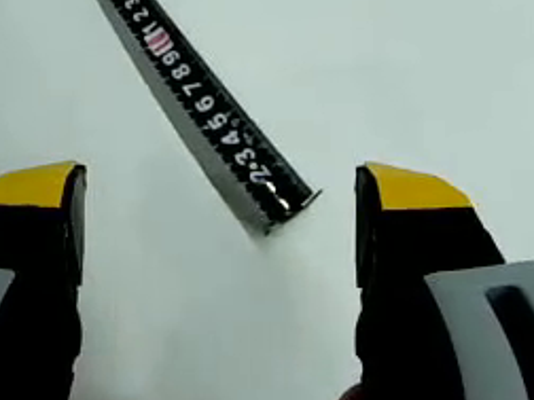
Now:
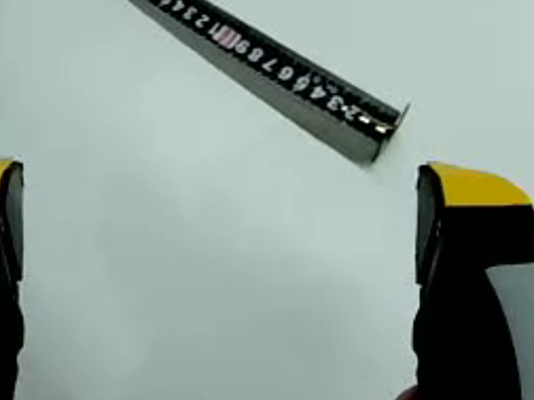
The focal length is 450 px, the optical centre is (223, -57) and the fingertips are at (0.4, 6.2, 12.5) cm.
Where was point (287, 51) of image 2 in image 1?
[213, 79]
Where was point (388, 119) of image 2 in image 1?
[296, 195]
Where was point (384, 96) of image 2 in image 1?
[299, 169]
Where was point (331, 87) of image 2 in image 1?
[247, 137]
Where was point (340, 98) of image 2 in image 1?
[252, 152]
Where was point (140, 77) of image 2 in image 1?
[62, 61]
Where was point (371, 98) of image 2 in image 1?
[286, 165]
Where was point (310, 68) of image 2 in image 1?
[232, 107]
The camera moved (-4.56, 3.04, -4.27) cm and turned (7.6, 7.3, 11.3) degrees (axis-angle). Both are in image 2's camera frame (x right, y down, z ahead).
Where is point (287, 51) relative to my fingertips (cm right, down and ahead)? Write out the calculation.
In image 1: (213, 79)
Lens distortion: small
Corrected for the turn = (213, 79) rotated by (-7.6, -7.3, -11.3) degrees = (188, 153)
Parallax in y = 153 − 51 = 102 px
Pixels from centre = 153 − (-57) = 210 px
Depth = (focal length × move down − pixels from centre × move ahead) / parallax = (450 × 3.04 − 210 × (-4.27)) / 102 = (1368 − (-896.7)) / 102 = 2264.7 / 102 = 22.2 cm
Right of the camera ≈ 3.2 cm
Down from the camera ≈ 5.5 cm
From the fingertips = (right, down, depth) − fingertips = (3.2, 5.5, 22.2) − (0.4, 6.2, 12.5) = (2.8, -0.7, 9.7) cm
Between the fingers? no
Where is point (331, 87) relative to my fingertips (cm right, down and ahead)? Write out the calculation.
In image 1: (247, 137)
Lens distortion: large, but it mostly cancels out here
Corrected for the turn = (247, 137) rotated by (-7.6, -7.3, -11.3) degrees = (236, 208)
Parallax in y = 208 − 87 = 121 px
Pixels from centre = 208 − (-57) = 265 px
Depth = (focal length × move down − pixels from centre × move ahead) / parallax = (450 × 3.04 − 265 × (-4.27)) / 121 = (1368 − (-1131.55)) / 121 = 2499.55 / 121 = 20.7 cm
Right of the camera ≈ 5.3 cm
Down from the camera ≈ 7.1 cm
From the fingertips = (right, down, depth) − fingertips = (5.3, 7.1, 20.7) − (0.4, 6.2, 12.5) = (4.9, 0.9, 8.2) cm
Between the fingers? no
